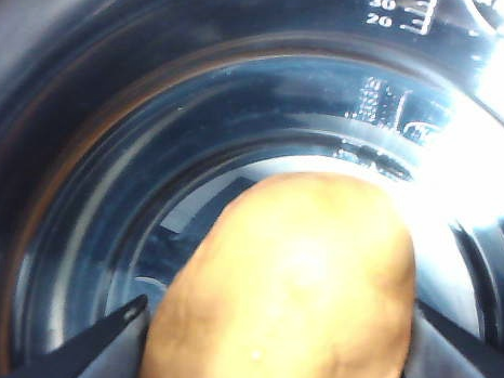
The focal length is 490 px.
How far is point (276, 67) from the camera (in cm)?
16.0
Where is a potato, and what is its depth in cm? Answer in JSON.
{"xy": [281, 312], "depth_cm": 9.7}
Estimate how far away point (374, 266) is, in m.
0.102
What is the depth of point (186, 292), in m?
0.108
